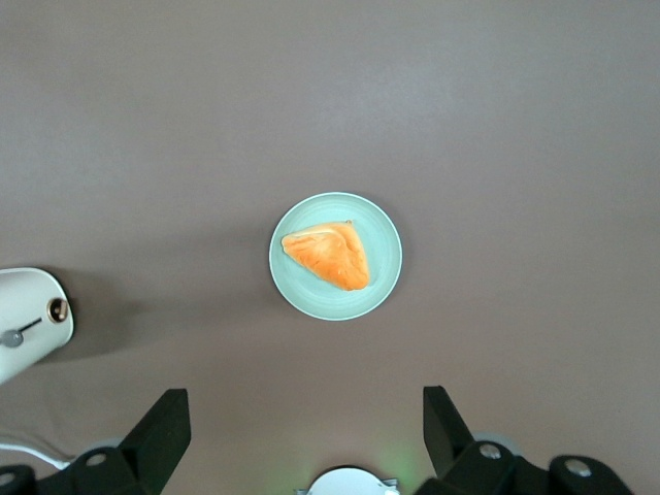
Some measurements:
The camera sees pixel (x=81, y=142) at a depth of 57.9 centimeters.
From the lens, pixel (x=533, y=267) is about 62.7 centimeters away.
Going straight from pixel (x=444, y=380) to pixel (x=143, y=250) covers 53.4 centimeters.
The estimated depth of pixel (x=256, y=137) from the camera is 57.9 centimeters.
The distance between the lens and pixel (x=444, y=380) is 67.0 centimeters.
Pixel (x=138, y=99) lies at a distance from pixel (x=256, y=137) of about 17.6 centimeters.
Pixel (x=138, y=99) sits 56.7 centimeters from the camera.
